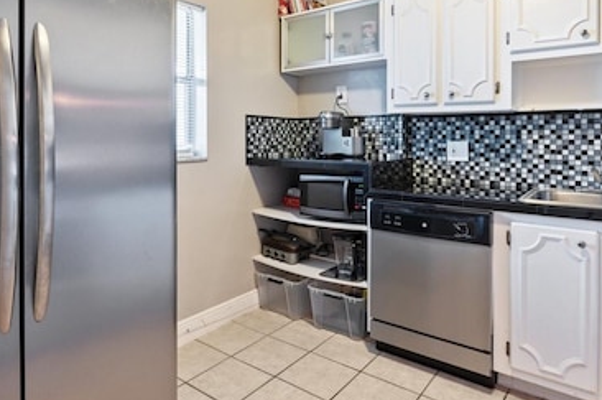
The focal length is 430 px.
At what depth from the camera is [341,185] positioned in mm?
2653

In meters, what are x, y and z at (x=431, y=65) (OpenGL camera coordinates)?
(0.74, 0.79, -2.42)

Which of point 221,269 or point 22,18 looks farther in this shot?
point 221,269

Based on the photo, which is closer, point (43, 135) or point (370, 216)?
point (43, 135)

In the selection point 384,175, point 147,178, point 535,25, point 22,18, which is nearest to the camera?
point 22,18

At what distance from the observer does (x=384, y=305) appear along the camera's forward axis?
2483mm

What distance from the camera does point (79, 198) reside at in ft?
3.60

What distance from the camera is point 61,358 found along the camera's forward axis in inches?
44.3

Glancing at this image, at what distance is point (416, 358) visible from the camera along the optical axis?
8.09 feet

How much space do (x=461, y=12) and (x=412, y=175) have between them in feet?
3.44

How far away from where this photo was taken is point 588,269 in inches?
77.0

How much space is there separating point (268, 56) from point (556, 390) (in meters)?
2.52

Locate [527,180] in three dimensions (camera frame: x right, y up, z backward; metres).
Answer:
(1.27, 0.13, -2.51)

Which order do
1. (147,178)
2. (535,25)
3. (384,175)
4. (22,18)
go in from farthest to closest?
1. (384,175)
2. (535,25)
3. (147,178)
4. (22,18)

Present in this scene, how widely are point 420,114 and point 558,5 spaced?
2.92 feet

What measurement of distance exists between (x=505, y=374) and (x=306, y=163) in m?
1.47

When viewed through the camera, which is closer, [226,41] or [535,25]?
[535,25]

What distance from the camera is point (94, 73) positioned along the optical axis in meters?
1.09

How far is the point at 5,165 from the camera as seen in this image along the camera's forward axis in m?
0.92

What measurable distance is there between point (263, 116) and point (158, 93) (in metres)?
1.81

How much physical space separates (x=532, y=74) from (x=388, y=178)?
38.5 inches

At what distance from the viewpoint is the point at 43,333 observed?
108 cm

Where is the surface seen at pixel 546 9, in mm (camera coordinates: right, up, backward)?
(1210, 955, -2081)
